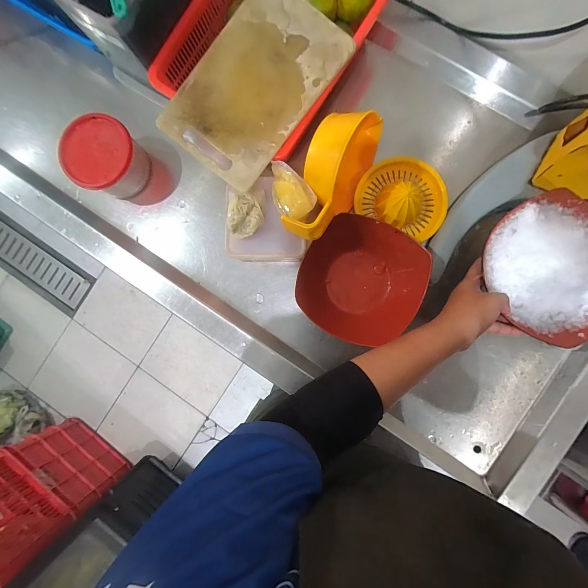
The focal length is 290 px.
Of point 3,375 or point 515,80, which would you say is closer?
point 515,80

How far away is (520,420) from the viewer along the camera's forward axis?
1.412ft

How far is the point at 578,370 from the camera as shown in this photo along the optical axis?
0.421 m

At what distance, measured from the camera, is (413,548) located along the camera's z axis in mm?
163

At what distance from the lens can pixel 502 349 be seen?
0.448 m

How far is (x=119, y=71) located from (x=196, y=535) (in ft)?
2.205

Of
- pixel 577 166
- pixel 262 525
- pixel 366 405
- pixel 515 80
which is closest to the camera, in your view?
pixel 262 525

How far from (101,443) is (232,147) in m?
1.727

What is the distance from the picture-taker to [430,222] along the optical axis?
45.3 cm

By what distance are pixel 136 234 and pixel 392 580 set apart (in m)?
0.533

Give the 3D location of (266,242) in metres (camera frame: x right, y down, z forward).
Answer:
(-0.040, -0.075, 0.429)

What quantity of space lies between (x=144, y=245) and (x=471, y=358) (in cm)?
56.0

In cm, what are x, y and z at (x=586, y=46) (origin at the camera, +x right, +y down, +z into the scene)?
(38.5, -32.6, 38.3)

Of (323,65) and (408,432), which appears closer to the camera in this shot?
(323,65)

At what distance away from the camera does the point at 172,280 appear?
47.7cm

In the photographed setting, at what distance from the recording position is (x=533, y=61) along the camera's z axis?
16.81 inches

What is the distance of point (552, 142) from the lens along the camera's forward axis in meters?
0.410

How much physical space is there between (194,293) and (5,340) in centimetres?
205.3

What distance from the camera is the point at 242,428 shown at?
265 millimetres

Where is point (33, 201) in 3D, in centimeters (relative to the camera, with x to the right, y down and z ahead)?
(-44.5, -15.9, 49.6)

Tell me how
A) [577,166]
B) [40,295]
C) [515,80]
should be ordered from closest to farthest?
1. [577,166]
2. [515,80]
3. [40,295]

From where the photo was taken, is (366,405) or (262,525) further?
(366,405)

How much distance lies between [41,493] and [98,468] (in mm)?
223
